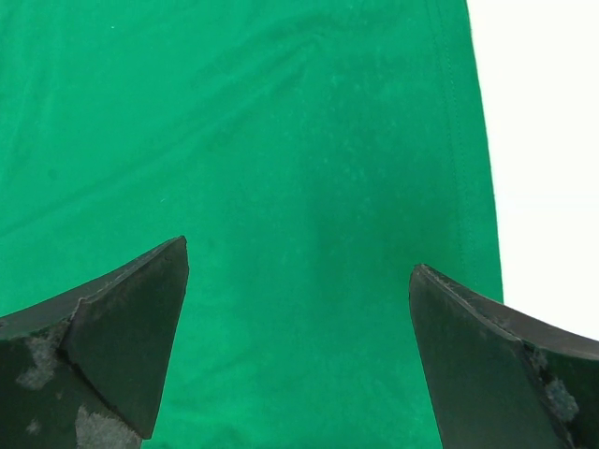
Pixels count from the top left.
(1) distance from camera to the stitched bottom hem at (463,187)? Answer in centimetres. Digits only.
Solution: 23.1
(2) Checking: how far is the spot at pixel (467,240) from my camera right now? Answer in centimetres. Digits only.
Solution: 22.7
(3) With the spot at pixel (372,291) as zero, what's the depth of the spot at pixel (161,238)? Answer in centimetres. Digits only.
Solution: 6.9
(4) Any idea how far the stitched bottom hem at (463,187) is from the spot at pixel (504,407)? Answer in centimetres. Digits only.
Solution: 17.1
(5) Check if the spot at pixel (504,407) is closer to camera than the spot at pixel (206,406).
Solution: yes
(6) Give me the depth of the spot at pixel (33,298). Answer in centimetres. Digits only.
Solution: 36.9
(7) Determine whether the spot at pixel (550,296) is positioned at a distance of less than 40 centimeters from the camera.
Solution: yes
